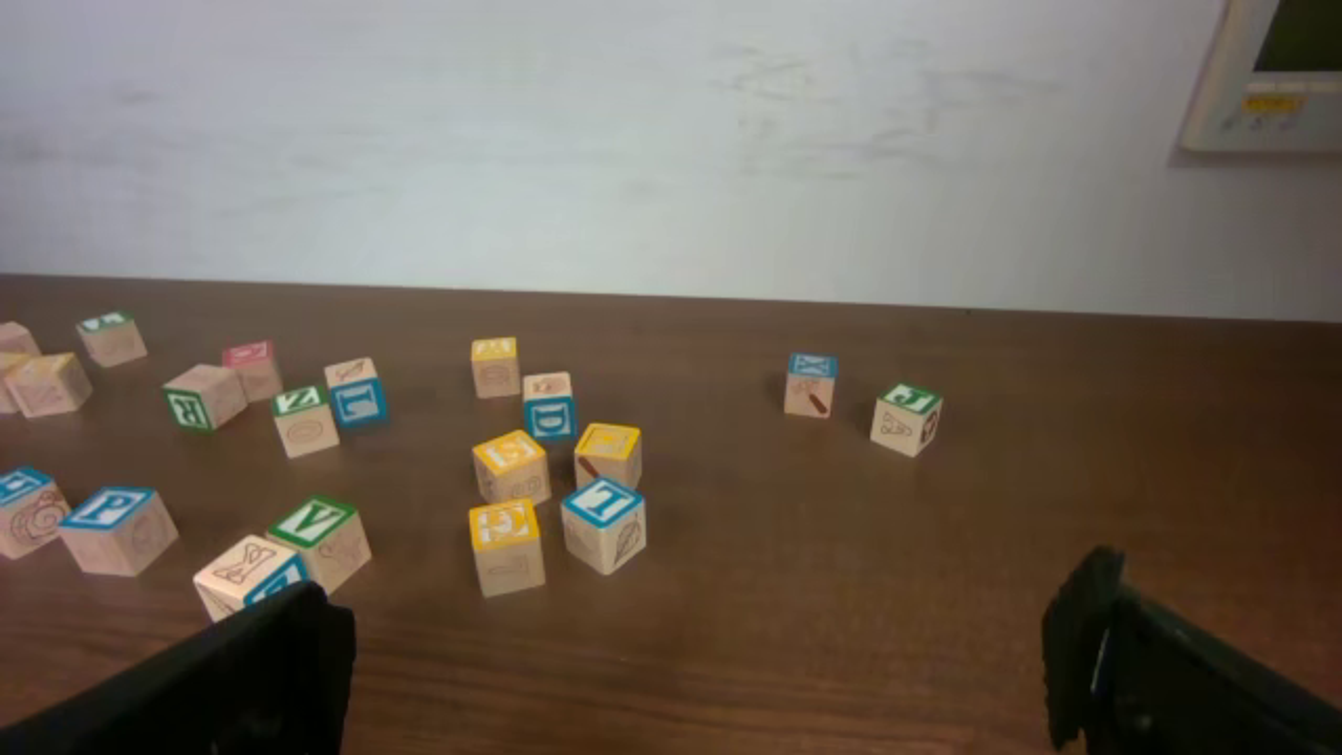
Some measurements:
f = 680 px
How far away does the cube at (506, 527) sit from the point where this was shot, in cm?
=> 31.6 cm
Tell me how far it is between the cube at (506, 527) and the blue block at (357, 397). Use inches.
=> 7.4 in
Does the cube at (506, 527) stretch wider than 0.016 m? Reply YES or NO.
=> YES
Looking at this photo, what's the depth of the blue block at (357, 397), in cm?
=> 44.3 cm
